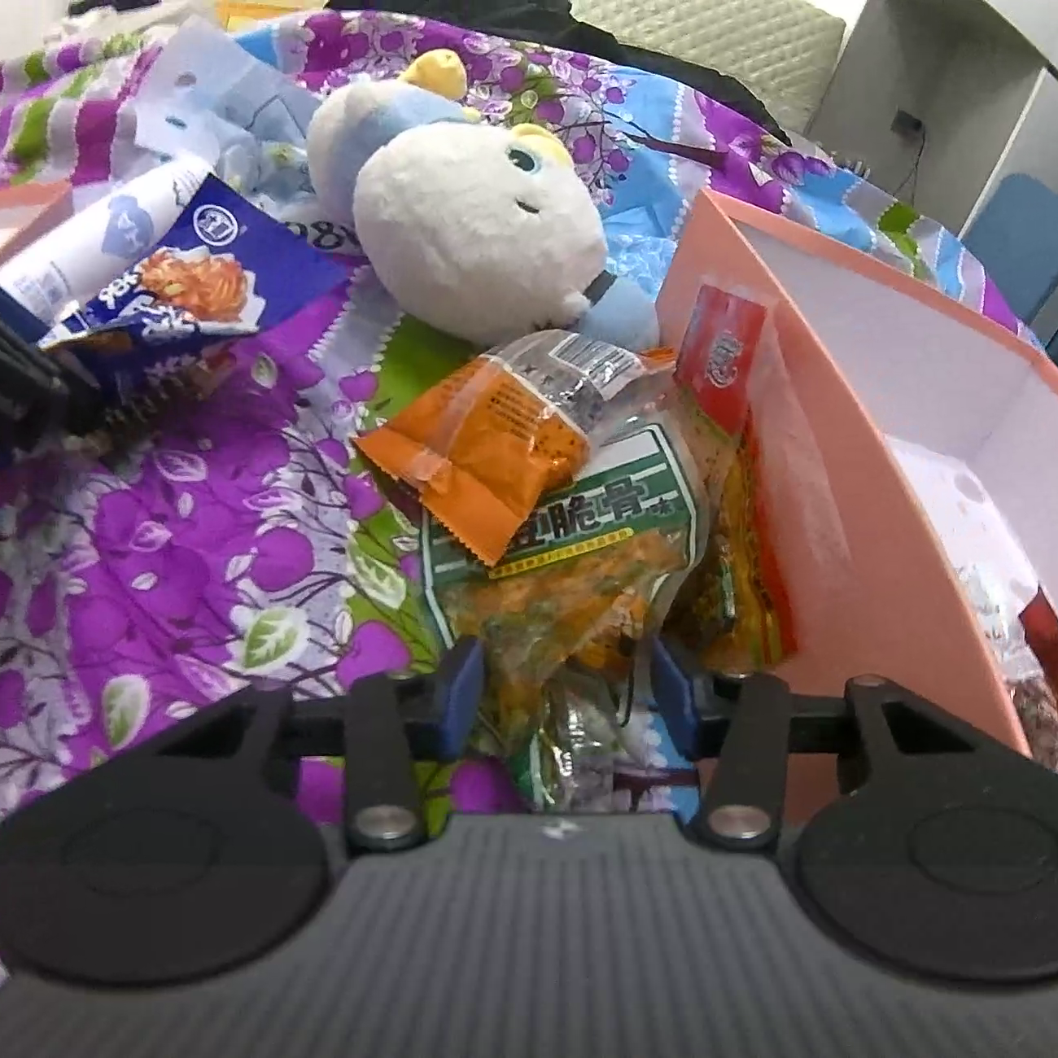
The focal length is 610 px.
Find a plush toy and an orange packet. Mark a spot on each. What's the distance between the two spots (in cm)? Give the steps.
Plush toy: pixel (479, 225), depth: about 23.7 cm
Orange packet: pixel (506, 427), depth: about 21.7 cm
Difference across the image: about 9.2 cm
Depth difference = 23.7 - 21.7 = 2.0 cm
Distance = sqrt(difference across the image^2 + depth difference^2) = sqrt(9.2^2 + 2.0^2) = 9.4 cm
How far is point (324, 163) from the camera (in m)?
0.298
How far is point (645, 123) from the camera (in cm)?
50.5
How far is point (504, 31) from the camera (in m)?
0.592
